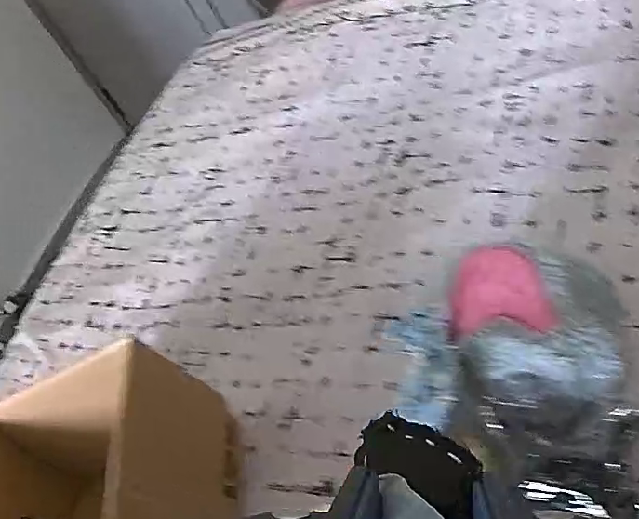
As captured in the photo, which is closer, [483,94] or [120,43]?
[483,94]

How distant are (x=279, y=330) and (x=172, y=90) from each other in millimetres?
462

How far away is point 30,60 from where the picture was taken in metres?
1.660

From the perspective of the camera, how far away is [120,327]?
552 mm

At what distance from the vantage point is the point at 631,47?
1.455ft

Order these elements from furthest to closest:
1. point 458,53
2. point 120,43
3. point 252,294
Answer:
point 120,43 → point 458,53 → point 252,294

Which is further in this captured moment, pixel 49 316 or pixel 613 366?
pixel 49 316

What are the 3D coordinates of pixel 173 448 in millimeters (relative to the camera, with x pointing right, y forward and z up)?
(-75, 336, -93)

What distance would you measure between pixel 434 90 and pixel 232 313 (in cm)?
23.9

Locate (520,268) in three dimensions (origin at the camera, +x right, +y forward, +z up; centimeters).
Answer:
(8.2, 27.8, -0.3)

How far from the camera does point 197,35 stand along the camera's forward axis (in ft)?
5.161

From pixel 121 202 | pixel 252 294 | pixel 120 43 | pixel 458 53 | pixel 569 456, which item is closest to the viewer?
pixel 569 456

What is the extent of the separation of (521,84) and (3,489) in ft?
1.480

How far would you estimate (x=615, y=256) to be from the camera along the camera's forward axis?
34.1cm

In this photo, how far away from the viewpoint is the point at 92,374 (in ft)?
1.204

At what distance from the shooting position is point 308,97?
0.630 metres

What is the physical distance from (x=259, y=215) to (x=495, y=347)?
31.6 centimetres

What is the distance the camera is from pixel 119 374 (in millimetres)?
365

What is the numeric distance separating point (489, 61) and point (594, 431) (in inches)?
14.15

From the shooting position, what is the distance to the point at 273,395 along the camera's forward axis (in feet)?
1.347

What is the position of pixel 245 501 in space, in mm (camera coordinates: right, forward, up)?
(-44, 371, -133)

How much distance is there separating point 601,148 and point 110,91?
65.85 inches

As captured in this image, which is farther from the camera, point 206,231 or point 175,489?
point 206,231
